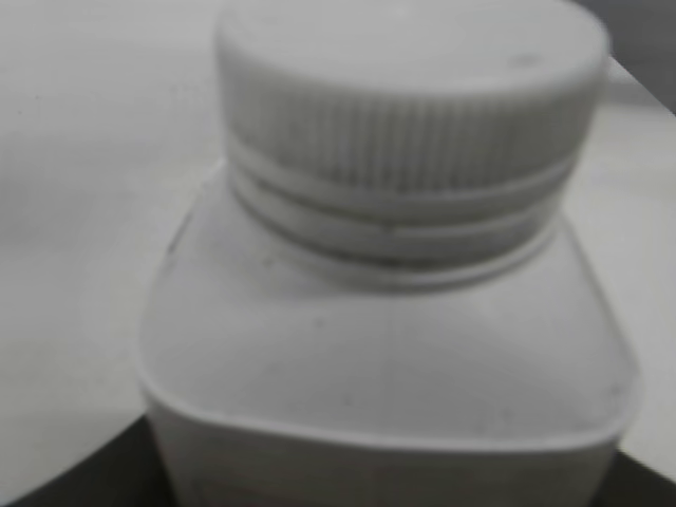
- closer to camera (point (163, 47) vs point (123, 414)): Point (123, 414).
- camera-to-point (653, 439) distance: 154 millimetres.
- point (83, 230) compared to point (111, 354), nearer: Point (111, 354).
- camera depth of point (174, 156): 269 millimetres.
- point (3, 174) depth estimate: 248 millimetres.
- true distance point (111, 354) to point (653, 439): 169 millimetres.
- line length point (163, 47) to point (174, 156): 160 millimetres.
